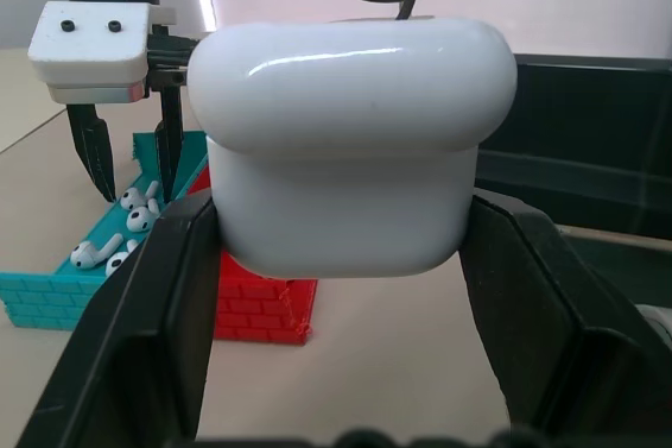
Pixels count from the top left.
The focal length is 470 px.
I'd like to know the width of the white case. Measure in millimetres. Roughly is fine.

About 45 millimeters, judging by the image.

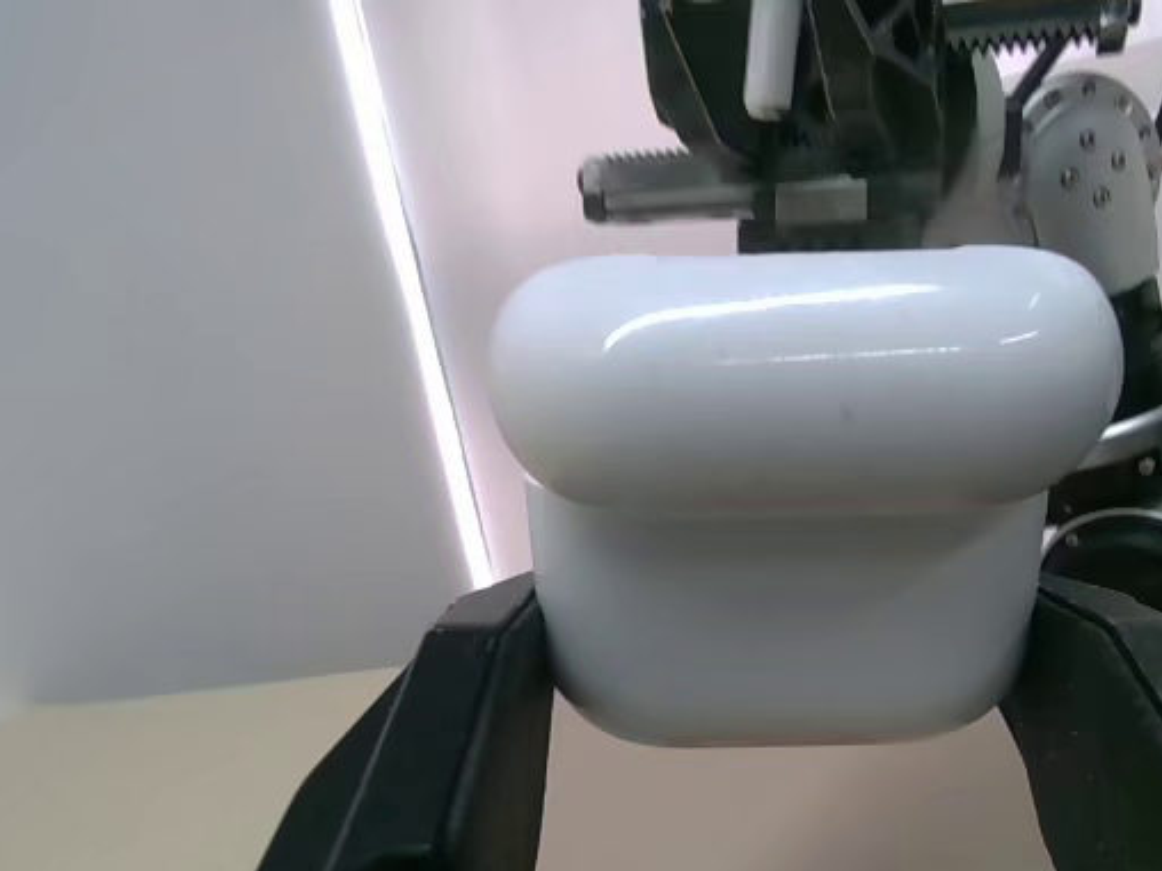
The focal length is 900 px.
I'd like to know the width of the case. Measure in millimetres. Roughly is fine.

About 47 millimeters, judging by the image.

